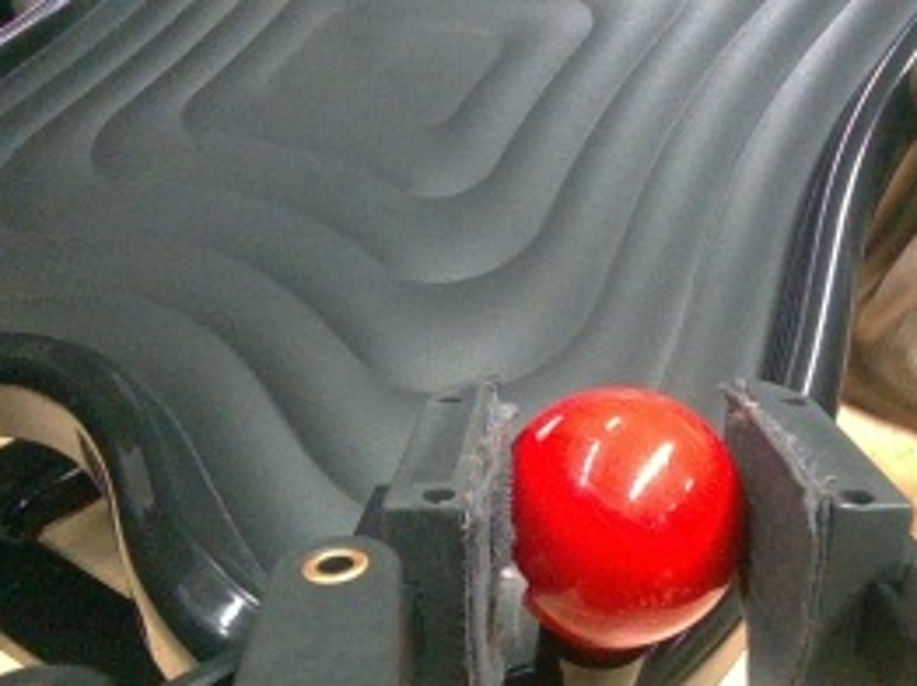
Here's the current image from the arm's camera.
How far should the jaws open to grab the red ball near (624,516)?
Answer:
About 28mm
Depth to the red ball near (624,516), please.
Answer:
About 89mm
